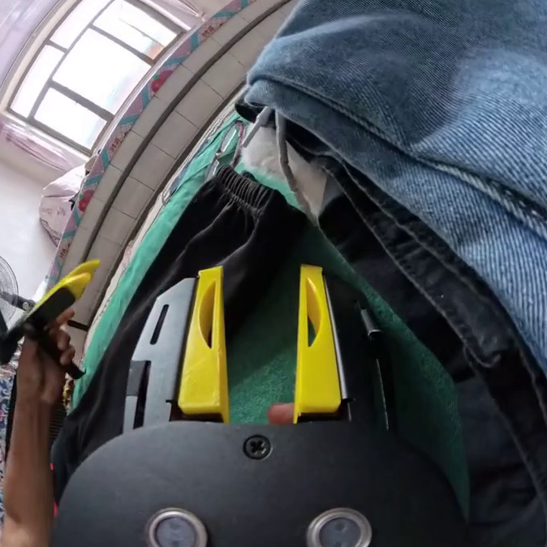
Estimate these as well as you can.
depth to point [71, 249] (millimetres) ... 1153
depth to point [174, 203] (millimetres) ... 452
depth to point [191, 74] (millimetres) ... 899
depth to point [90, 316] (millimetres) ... 1489
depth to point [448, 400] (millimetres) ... 82
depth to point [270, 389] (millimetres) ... 151
